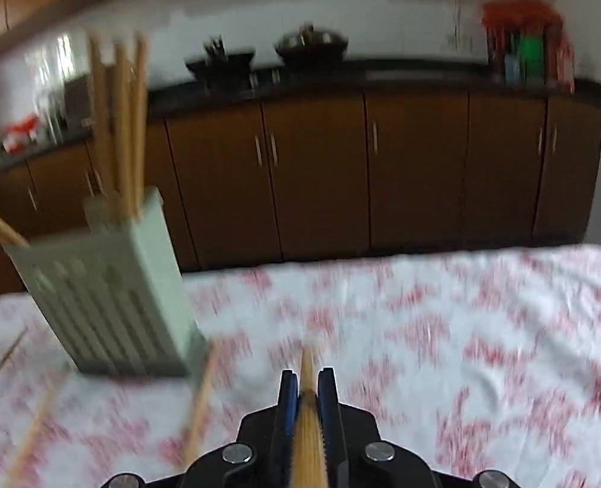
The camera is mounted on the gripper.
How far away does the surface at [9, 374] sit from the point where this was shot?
The depth is 28.7 centimetres.
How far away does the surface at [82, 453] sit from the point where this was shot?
The depth is 21.0 centimetres.
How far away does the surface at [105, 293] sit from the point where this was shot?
The depth is 23.7 centimetres.
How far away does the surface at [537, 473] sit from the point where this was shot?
The depth is 16.3 centimetres.
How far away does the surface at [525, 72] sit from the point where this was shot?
The depth is 141.7 centimetres.
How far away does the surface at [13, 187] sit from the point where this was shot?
The depth is 137.8 centimetres.
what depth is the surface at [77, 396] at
Estimated at 26.2 centimetres.
